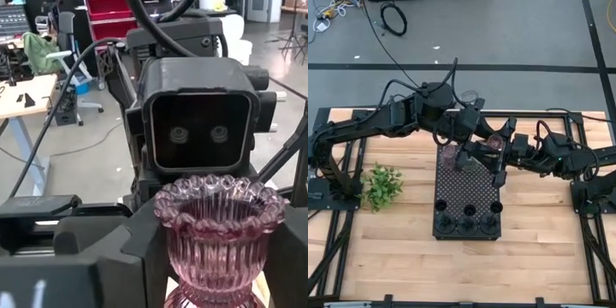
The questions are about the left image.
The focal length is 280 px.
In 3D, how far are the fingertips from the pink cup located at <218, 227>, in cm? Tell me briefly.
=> The pink cup located at <218, 227> is located 3.2 cm from the end effector's fingertips.
